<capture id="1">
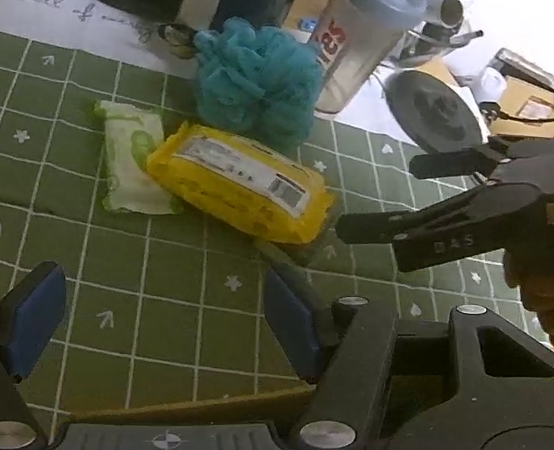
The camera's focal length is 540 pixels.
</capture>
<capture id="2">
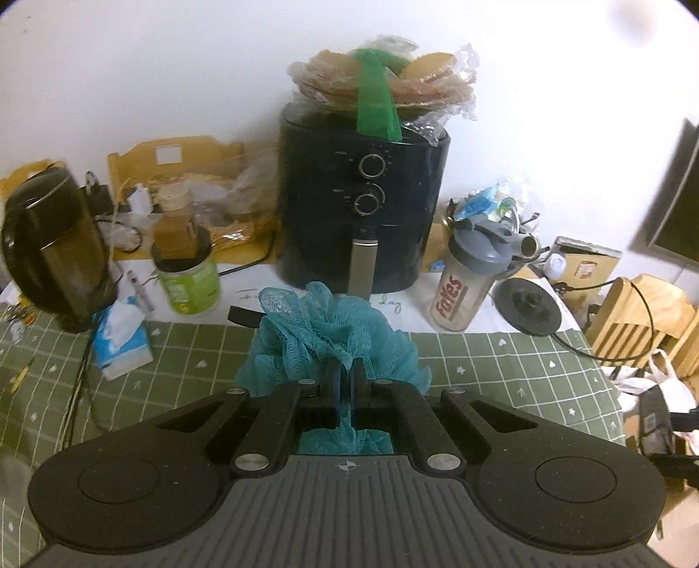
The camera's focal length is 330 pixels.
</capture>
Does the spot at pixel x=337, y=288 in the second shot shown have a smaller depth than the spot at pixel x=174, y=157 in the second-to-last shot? no
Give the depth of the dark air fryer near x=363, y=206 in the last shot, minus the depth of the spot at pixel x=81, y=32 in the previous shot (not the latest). -96 mm
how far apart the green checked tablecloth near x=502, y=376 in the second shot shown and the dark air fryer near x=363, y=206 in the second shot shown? 336 mm
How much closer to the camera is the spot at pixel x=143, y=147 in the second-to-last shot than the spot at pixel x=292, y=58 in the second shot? 127 mm
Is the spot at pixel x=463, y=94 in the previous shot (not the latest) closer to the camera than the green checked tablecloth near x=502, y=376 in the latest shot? no
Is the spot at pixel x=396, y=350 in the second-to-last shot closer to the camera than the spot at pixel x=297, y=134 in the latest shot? yes
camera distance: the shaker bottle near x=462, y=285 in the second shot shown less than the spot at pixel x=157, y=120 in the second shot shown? yes
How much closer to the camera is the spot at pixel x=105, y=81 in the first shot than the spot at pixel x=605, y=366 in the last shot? 101 mm
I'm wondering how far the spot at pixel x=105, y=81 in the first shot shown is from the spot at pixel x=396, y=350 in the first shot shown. 457 mm
